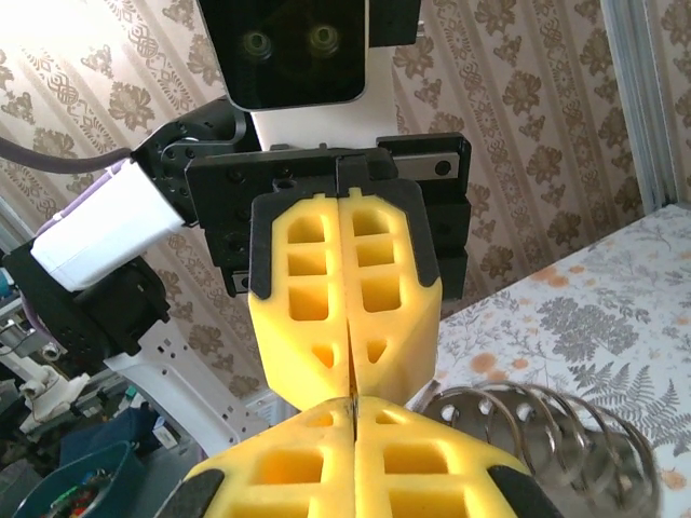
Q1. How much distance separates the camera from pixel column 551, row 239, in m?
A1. 0.814 meters from the camera.

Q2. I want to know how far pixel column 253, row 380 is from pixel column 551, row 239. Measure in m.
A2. Close to 0.655 meters.

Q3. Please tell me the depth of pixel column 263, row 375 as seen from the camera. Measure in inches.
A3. 33.7 inches, roughly.

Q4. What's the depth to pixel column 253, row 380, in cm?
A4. The depth is 85.7 centimeters.

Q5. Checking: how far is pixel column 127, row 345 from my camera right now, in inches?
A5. 16.2 inches, roughly.

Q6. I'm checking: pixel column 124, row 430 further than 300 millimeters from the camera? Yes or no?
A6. yes

